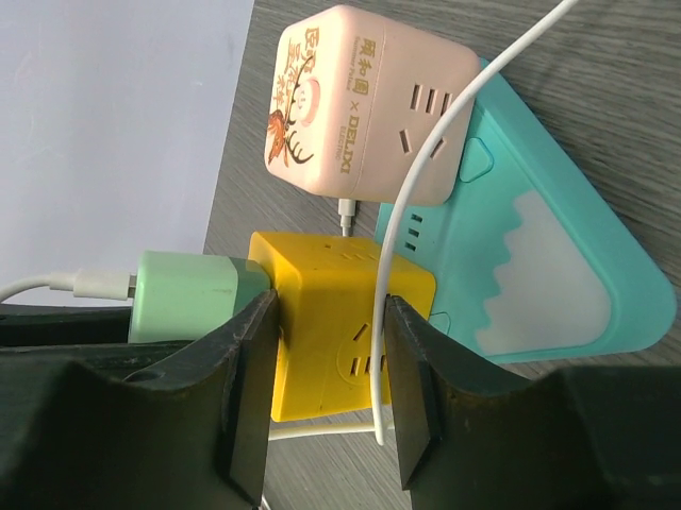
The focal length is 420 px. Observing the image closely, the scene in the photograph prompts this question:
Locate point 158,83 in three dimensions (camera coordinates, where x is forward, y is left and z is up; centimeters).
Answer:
(38.8, 17.3, 16.1)

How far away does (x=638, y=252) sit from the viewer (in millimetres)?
114

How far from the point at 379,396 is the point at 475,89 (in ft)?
0.364

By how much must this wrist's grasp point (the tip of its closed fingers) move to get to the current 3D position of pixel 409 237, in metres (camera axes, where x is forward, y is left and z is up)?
(0.020, -0.030, 0.025)

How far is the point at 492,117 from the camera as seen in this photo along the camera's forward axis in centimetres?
13.6

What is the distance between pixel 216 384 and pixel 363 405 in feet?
0.325

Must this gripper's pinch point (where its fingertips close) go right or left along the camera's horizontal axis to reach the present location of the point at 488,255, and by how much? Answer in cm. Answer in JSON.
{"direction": "right", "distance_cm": 5.2}

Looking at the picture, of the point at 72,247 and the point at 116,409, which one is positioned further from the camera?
the point at 72,247

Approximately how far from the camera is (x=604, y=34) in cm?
14.8

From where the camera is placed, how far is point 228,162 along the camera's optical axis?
1.250ft

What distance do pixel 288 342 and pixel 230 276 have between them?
3.2cm

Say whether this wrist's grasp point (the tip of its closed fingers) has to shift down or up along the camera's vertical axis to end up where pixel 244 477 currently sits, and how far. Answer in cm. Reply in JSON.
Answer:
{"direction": "down", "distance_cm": 2.8}

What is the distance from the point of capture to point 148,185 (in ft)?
1.438

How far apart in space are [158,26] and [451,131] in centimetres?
34.0

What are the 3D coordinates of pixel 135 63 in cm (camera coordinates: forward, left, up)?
(36.9, 18.5, 17.1)

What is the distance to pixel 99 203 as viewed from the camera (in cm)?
42.1

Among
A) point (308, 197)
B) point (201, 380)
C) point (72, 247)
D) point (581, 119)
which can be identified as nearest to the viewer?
point (201, 380)

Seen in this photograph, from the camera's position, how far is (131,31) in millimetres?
354

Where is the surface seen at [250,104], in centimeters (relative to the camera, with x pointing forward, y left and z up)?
(34.5, 7.6, 12.5)

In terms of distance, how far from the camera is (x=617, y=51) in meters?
0.146

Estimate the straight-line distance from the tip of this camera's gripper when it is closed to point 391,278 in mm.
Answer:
22

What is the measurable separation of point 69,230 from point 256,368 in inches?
16.35

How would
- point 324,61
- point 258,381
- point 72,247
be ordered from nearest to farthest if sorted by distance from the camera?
point 258,381
point 324,61
point 72,247

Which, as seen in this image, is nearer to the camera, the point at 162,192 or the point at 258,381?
the point at 258,381

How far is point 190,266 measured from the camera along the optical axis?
5.78 inches

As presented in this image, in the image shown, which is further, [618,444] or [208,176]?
[208,176]

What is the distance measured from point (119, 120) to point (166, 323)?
327 mm
